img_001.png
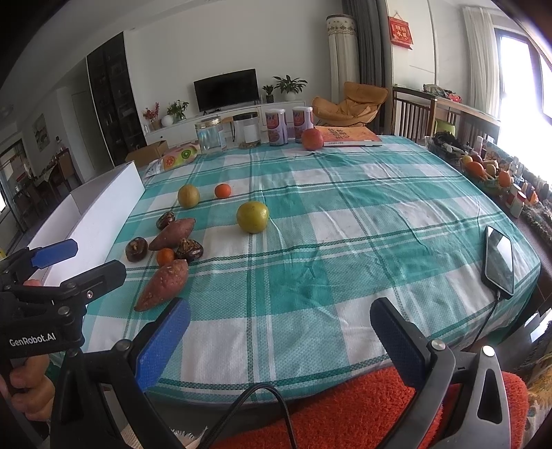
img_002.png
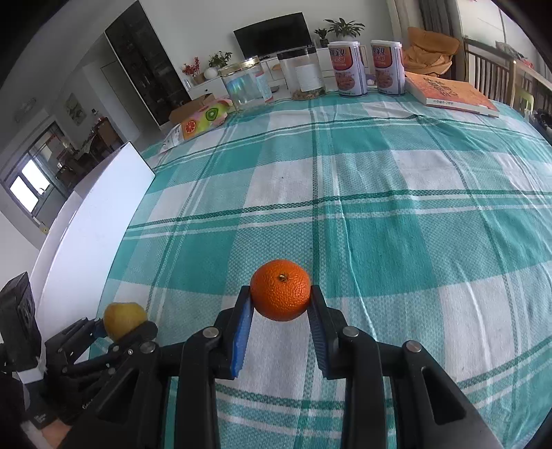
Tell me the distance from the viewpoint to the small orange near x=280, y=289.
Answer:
10.6 cm
